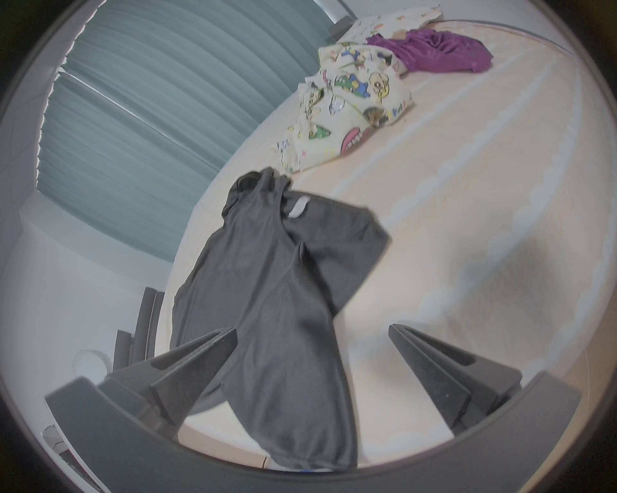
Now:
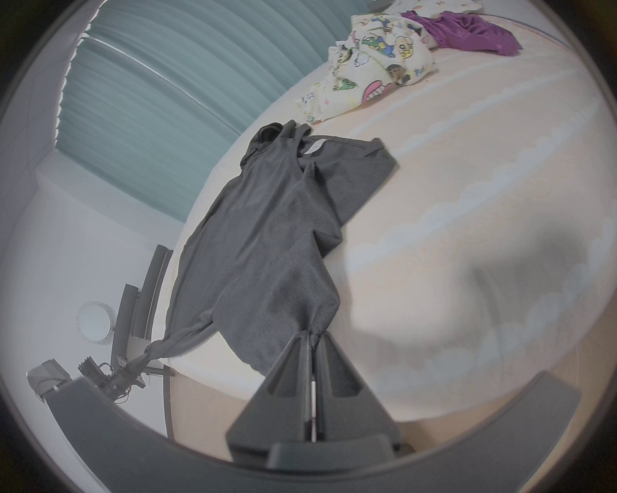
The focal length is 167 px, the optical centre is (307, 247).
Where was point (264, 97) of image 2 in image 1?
[238, 132]
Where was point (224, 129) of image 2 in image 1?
[202, 167]
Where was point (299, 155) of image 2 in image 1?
[283, 215]
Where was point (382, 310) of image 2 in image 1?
[386, 396]
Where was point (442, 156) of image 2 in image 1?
[436, 227]
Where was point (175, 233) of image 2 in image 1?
[164, 274]
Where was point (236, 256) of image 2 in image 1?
[233, 329]
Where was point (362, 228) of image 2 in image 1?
[360, 315]
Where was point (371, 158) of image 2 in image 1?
[362, 233]
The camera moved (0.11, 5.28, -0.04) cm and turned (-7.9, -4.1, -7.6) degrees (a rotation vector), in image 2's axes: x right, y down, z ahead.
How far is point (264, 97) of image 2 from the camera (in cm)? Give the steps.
Match in image 1: (238, 132)
Lens distortion: too large to triangulate
Estimated depth ≈ 110.3 cm
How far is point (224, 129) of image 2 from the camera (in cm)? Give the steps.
Match in image 1: (202, 167)
Lens distortion: too large to triangulate
Estimated depth ≈ 129.0 cm
